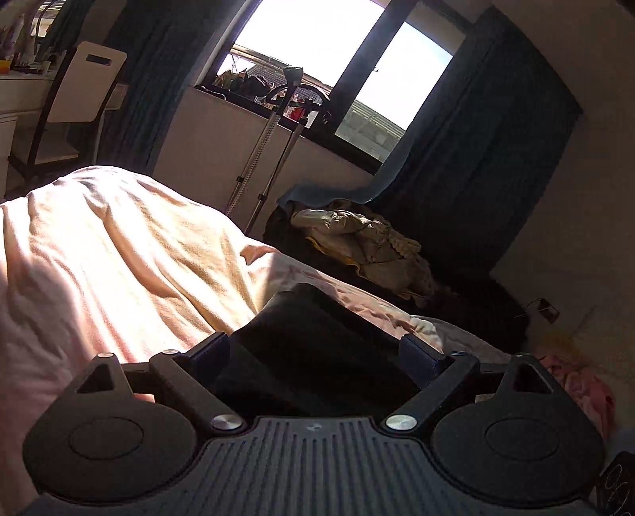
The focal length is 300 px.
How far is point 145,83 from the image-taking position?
1.26 metres

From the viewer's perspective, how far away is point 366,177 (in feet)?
5.64

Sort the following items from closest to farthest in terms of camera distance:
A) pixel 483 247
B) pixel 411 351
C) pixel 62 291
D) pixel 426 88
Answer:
pixel 411 351 → pixel 62 291 → pixel 426 88 → pixel 483 247

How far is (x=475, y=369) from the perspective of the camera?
0.277 ft

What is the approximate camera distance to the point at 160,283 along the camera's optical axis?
350 mm

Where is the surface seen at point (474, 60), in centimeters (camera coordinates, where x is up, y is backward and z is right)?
(124.2, -129.1, 97.7)

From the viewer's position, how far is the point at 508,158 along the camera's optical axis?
5.291 feet

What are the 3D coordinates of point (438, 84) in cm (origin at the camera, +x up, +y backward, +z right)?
(105.5, -139.5, 73.0)

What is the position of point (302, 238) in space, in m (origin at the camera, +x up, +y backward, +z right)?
(0.115, -1.311, -0.049)

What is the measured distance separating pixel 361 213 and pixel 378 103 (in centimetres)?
78.7

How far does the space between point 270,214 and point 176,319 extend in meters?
1.21

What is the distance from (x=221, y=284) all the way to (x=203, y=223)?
13.7 cm

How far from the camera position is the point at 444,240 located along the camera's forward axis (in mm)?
1865

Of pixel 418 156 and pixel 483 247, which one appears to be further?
pixel 483 247

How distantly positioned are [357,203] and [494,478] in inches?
61.64

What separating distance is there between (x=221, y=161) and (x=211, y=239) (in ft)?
4.22

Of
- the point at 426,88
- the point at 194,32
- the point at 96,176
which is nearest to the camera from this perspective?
the point at 96,176

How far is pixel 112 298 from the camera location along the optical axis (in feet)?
0.93

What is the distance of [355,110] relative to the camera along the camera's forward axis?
5.490 feet

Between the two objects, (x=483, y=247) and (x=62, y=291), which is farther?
(x=483, y=247)

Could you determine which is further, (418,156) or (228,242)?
(418,156)

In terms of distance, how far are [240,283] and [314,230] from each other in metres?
0.86

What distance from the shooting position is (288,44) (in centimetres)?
148.5
